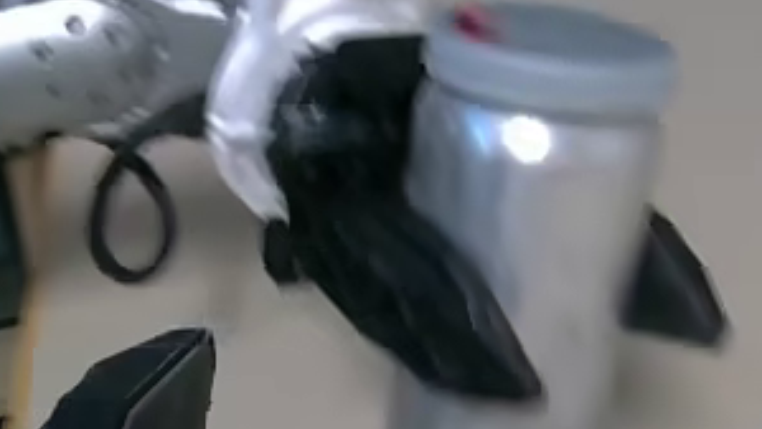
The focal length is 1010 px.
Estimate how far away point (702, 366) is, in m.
0.326
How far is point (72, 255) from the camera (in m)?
0.418
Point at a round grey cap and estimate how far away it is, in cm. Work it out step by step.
Pixel: (544, 59)
Edge pixels: (427, 38), (674, 83)
Span in the image = sqrt((674 - 427)^2 + (83 - 38)^2) = 251 px
Real span: about 4.8 cm
Distance from the camera = focal length * real span / span in the image = 1010 * 4.8 / 251 = 19.3 cm
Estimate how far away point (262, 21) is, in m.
0.243
